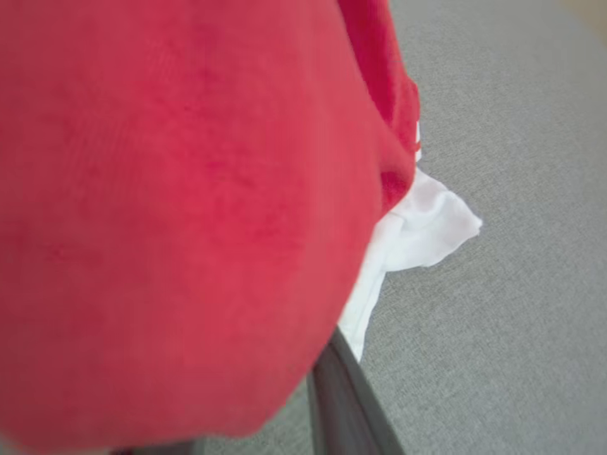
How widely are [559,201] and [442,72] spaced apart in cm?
10.7

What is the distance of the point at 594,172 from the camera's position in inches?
9.13

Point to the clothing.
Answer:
(114,222)

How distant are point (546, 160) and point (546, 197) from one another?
3.1 centimetres

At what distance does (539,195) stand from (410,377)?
0.146 metres

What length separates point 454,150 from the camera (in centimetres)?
18.4

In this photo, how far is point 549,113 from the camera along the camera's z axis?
24.2cm

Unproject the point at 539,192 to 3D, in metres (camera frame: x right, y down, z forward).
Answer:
(0.139, -0.020, 0.199)

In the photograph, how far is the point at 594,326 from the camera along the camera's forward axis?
173mm

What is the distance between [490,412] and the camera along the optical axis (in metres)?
0.127

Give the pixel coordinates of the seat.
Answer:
(525, 284)

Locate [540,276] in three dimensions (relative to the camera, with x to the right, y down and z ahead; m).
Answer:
(0.125, 0.026, 0.174)

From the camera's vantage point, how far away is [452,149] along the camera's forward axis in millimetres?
184

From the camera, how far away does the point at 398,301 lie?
0.440 ft

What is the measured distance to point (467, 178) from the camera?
0.594 ft

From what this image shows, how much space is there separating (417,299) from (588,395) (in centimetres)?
10.3
